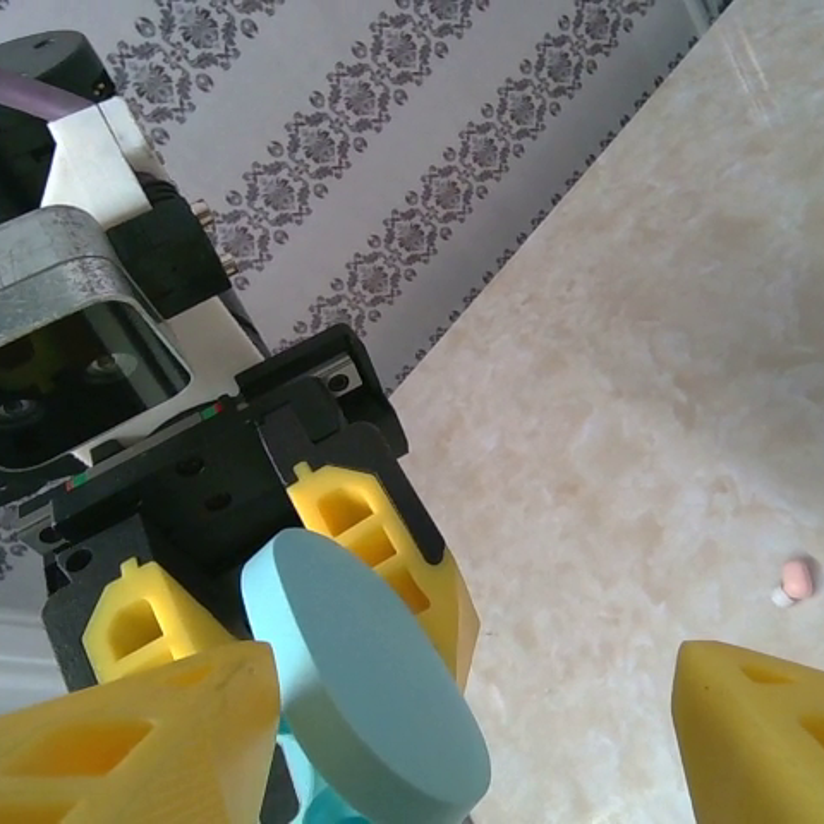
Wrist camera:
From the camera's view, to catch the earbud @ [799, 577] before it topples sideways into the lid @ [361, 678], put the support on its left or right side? Left.
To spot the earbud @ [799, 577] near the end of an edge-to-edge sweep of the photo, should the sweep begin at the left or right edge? Left.
